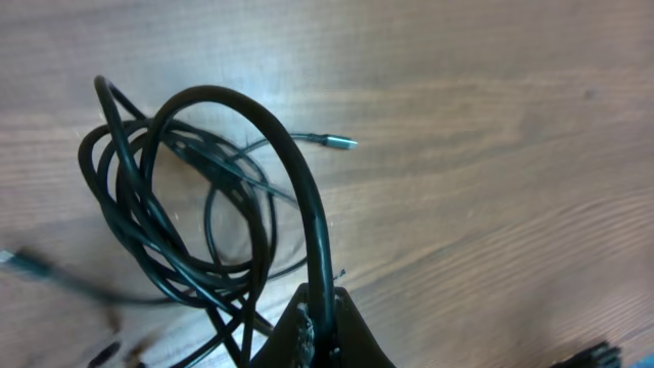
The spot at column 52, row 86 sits 22.2 centimeters from the camera.
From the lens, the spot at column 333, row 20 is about 28.5 centimeters away.
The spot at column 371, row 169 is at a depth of 31.0 centimeters.
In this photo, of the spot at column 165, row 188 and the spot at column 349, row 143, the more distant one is the spot at column 349, row 143.
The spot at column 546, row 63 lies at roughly 37.5 centimeters from the camera.
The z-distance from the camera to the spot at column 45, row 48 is 22.0 centimeters.
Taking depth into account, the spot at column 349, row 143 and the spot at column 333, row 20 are 10.6 centimeters apart.
